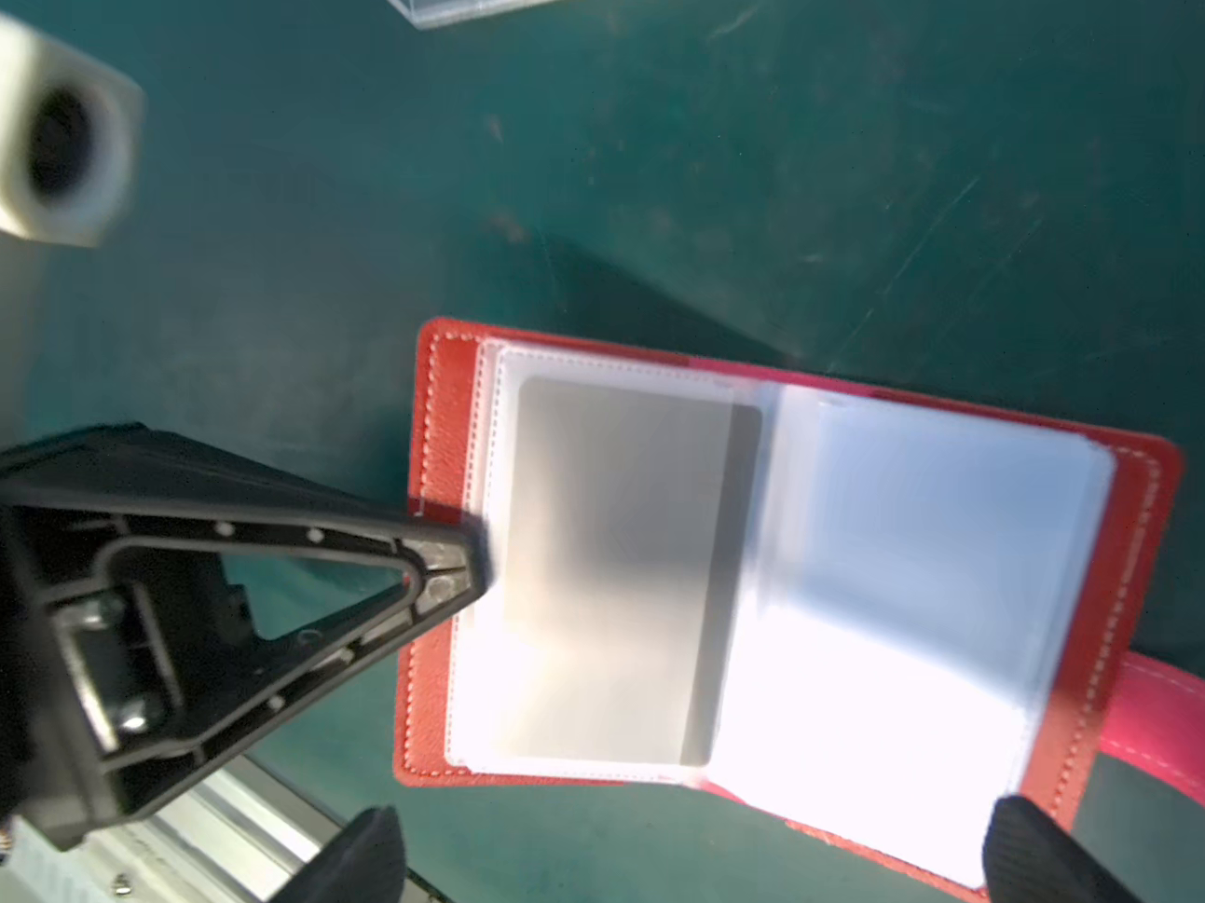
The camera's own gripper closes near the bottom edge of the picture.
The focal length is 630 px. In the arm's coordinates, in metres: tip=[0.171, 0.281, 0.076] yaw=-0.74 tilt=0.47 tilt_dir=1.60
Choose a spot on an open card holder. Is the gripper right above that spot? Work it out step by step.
Open card holder: at (1133, 585)
Spot straight below the gripper: (753, 695)
Offset right in the picture ≈ 0.074 m
Offset up in the picture ≈ 0.031 m
Picture right, in the arm's axes = (cos(yaw), sin(yaw)) = (cos(-0.74), sin(-0.74)) = (0.738, -0.674)
Picture up, in the arm's axes = (-sin(yaw), cos(yaw)) = (0.674, 0.738)
Move = offset right × picture right + offset up × picture up = 0.074 × (0.738, -0.674) + 0.031 × (0.674, 0.738) = (0.076, -0.027) m
Target = tip + move = (0.171, 0.281) + (0.076, -0.027) = (0.247, 0.254) m
Distance to move = √(0.076² + (-0.027)²) = 0.081 m
Lined up (within 0.02 m)? 0.081 ≥ 0.02, so no
